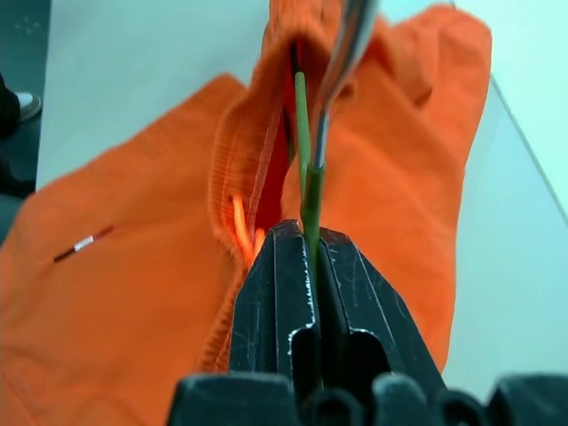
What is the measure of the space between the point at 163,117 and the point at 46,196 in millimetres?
97

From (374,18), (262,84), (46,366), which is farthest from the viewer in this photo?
(46,366)

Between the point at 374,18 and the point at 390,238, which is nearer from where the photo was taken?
the point at 374,18

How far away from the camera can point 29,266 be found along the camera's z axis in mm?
219

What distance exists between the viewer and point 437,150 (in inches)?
7.52

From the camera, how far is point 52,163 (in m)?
0.245

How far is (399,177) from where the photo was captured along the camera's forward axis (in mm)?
180

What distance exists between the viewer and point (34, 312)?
0.687 ft

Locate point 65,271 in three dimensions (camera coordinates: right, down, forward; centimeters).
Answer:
(-13.4, 3.7, 21.8)

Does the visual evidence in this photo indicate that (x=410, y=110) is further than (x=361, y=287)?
Yes

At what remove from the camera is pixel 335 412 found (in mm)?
55

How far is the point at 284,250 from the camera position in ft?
0.234

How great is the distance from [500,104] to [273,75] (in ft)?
0.740

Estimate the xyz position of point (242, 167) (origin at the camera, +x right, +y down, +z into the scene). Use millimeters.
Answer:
(-15, -18, 142)

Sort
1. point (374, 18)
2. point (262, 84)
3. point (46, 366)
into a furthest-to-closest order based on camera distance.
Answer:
point (46, 366) → point (262, 84) → point (374, 18)

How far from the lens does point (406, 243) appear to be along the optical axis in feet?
0.556

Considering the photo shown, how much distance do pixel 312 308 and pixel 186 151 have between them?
0.208m

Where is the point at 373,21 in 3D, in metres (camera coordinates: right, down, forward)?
(0.017, -0.034, 0.061)

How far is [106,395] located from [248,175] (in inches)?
6.02

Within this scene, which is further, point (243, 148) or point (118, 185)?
point (118, 185)

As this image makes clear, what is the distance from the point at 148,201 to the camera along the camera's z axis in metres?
0.233

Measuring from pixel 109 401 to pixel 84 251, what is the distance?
91 millimetres

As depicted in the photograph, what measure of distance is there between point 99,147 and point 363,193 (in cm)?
19.0
